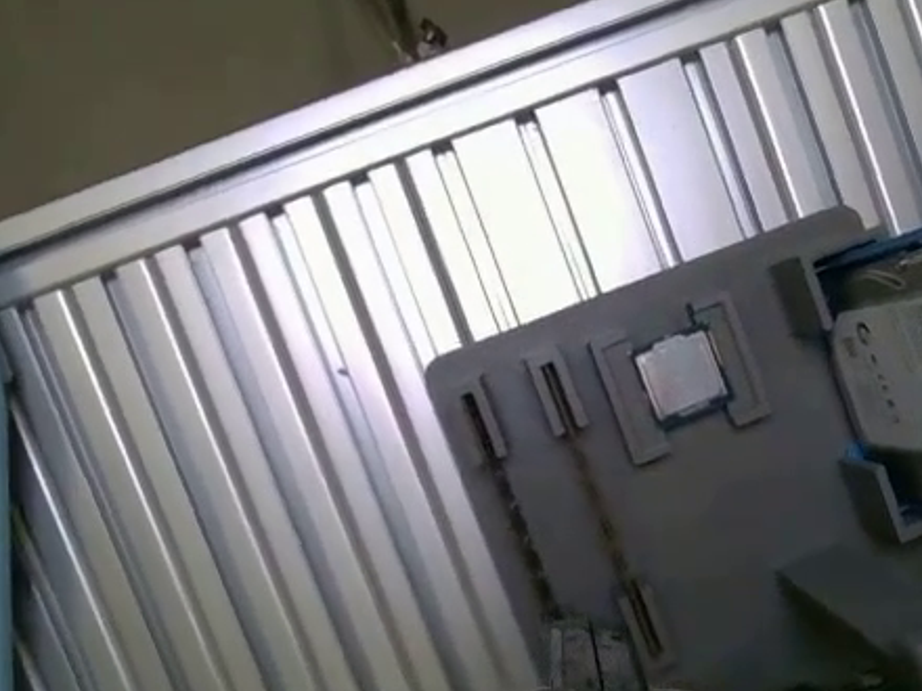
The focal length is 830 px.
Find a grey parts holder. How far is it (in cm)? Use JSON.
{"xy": [642, 484], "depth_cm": 36.9}
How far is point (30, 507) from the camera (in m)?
0.372
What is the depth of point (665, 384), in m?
0.357
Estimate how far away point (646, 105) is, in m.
0.368
